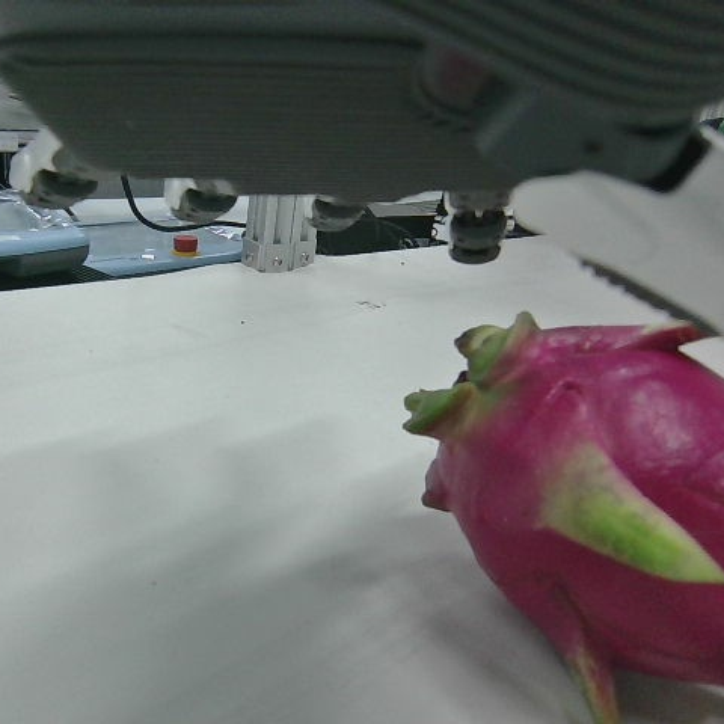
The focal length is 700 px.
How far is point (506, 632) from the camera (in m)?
0.241
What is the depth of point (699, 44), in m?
0.065
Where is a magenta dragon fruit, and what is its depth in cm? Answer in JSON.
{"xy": [589, 471], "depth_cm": 16.7}
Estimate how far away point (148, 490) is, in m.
0.297
